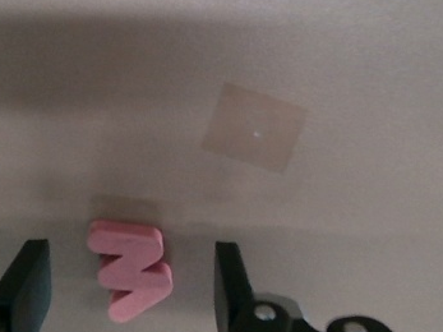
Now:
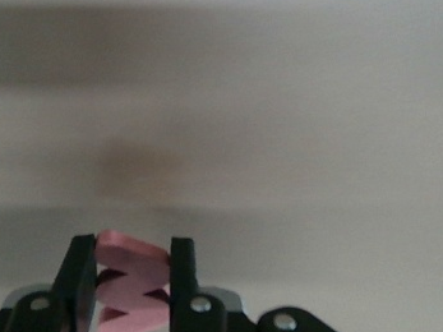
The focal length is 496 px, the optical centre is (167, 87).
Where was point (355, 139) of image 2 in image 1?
out of view
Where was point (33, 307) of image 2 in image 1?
on the gripper
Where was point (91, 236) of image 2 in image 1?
on the gripper
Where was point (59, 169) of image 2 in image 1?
[164, 118]
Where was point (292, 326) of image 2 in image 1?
on the gripper
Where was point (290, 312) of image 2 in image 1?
on the gripper
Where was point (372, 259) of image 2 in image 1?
out of view
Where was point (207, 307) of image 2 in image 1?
on the gripper
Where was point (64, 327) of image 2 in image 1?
on the gripper
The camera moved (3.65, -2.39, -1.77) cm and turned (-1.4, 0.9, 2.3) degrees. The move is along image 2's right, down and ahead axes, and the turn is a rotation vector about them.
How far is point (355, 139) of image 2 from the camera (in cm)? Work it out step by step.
Match in image 1: out of view, so can't triangulate
Depth by eye: about 18.3 cm
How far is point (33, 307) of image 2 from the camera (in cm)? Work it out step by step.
Match in image 1: it moves with the camera, so can't triangulate
Depth by eye: about 11.6 cm
